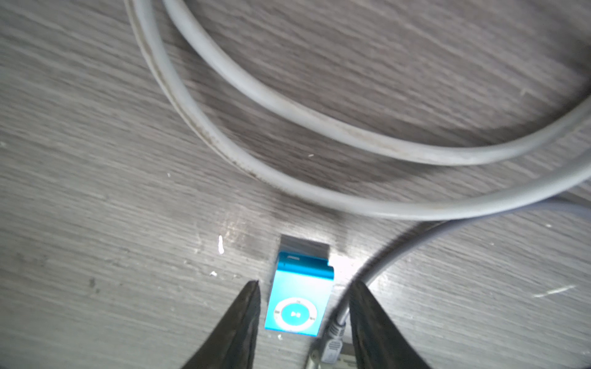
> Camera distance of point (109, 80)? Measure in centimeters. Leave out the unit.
7.5
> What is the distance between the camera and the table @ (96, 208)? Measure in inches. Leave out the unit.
3.5
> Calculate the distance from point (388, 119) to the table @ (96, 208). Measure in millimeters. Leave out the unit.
129
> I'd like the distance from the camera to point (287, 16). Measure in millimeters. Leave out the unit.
70
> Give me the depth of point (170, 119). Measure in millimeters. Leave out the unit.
80
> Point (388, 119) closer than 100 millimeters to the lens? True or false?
True.
